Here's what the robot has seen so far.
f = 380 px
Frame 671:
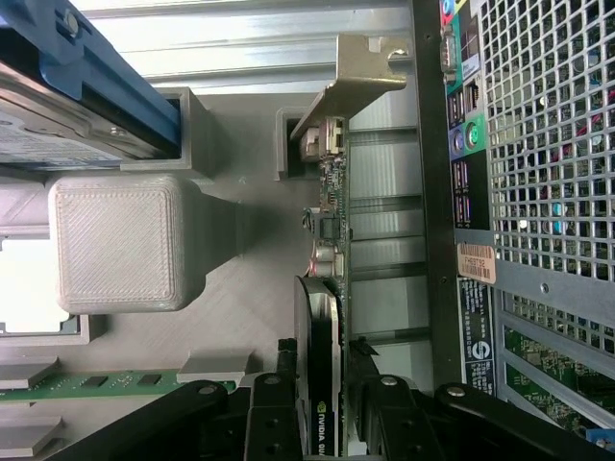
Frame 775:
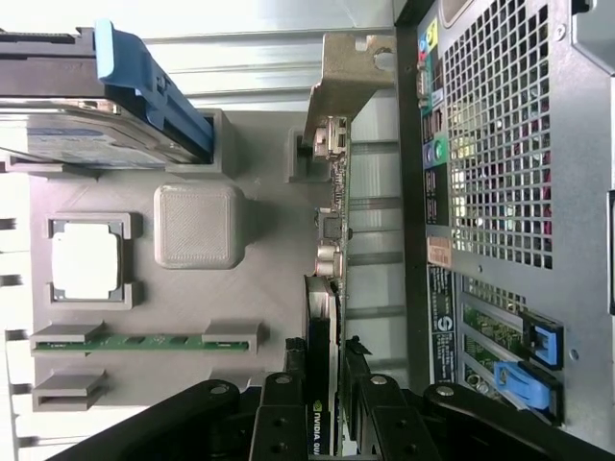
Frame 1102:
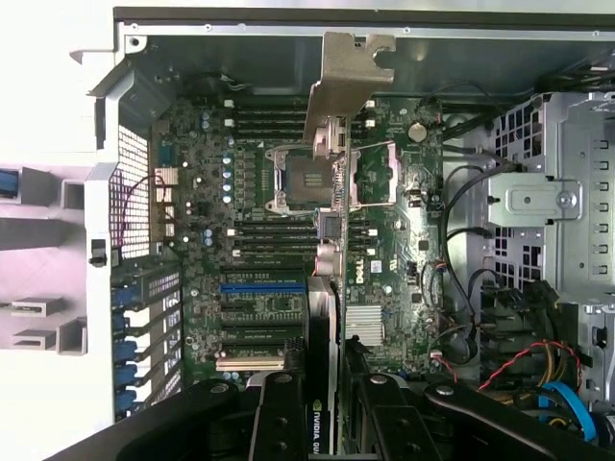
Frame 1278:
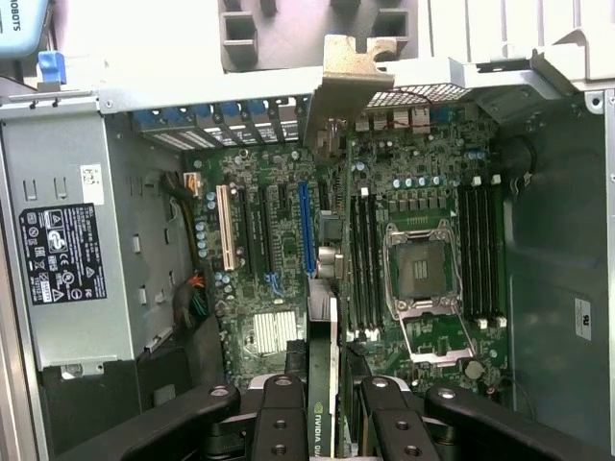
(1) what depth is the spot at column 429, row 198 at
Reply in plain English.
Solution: That's 39.0cm.
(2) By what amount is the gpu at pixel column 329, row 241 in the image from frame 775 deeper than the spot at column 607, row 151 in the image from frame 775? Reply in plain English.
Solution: 5.1cm, approximately.
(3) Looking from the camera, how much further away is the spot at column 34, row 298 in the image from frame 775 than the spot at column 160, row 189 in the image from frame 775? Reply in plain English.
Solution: The spot at column 34, row 298 in the image from frame 775 is 13.7cm farther back.
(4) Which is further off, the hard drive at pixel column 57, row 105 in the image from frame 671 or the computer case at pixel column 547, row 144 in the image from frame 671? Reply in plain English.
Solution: That's the computer case.
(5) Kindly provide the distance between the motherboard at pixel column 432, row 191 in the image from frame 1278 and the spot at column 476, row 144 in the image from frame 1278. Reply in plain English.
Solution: About 6.7cm, straight-line.
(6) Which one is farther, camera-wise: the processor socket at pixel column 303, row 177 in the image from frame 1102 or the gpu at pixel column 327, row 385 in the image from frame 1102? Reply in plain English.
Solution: The farther one is the processor socket.
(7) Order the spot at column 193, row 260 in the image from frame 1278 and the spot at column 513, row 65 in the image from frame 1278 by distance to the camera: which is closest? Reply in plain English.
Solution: The spot at column 513, row 65 in the image from frame 1278.
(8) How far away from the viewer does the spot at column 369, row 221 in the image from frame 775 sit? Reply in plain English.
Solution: Its depth is about 27.4cm.
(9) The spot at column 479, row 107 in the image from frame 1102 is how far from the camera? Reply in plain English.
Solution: 42.8cm or so.
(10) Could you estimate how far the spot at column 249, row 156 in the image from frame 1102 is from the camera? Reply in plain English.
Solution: Maybe 40.6cm.
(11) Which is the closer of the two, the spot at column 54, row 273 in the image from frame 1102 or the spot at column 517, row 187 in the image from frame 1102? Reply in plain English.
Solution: Closer: the spot at column 517, row 187 in the image from frame 1102
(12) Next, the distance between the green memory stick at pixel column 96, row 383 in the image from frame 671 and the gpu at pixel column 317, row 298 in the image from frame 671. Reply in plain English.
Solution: Approximately 14.1cm.
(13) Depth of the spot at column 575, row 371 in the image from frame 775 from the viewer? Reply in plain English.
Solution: Close to 12.5cm.
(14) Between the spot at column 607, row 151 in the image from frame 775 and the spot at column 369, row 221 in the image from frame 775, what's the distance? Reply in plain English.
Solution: roughly 17.2cm
